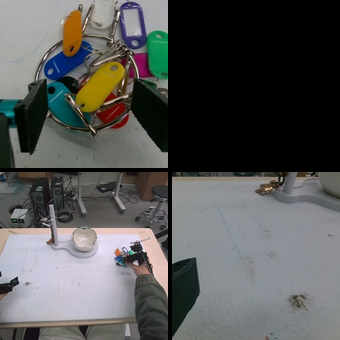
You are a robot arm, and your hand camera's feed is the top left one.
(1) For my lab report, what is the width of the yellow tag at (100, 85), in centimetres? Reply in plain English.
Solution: Roughly 1.9 cm.
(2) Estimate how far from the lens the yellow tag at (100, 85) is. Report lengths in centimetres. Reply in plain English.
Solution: The yellow tag at (100, 85) sits about 11.3 cm away.
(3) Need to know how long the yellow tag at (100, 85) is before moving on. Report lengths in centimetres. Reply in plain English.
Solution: I'd put the yellow tag at (100, 85) at 4.6 cm.
